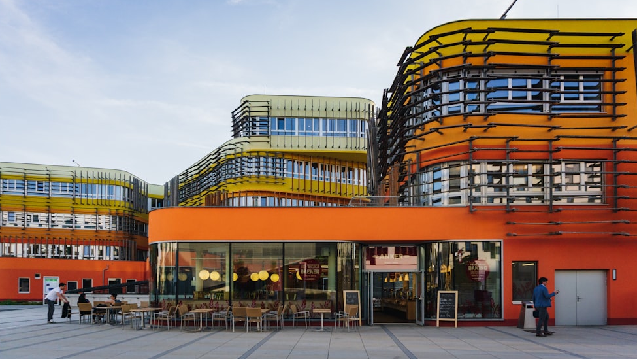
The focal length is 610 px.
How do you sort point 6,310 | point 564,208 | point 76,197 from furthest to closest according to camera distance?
point 76,197 > point 6,310 > point 564,208

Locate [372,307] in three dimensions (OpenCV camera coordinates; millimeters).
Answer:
(1833, 4328, 20546)

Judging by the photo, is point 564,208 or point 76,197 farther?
point 76,197

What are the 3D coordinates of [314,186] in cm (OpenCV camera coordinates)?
(-27, 49, 4169)

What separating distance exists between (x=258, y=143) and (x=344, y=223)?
20.8m

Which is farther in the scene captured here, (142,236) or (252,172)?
(142,236)

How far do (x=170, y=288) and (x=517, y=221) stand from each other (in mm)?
11804

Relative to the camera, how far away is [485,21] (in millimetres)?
20785

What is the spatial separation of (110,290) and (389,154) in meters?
24.7

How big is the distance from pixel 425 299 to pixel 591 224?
595cm

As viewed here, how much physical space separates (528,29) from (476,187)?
5650 millimetres

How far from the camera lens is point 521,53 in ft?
66.0

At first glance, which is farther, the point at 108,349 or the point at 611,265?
the point at 611,265

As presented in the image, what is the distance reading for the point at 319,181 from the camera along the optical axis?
138 feet

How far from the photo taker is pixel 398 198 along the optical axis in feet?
74.4

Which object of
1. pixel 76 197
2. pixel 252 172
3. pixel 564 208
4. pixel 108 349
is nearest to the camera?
pixel 108 349

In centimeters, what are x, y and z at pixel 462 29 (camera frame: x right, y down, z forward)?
(471, -490, 1989)

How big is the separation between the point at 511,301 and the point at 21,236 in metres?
40.0

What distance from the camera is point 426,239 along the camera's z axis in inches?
795

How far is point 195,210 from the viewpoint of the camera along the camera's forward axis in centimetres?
2065

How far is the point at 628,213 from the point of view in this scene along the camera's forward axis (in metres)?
20.0

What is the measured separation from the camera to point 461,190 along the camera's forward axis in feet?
68.1

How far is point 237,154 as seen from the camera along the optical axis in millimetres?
40295
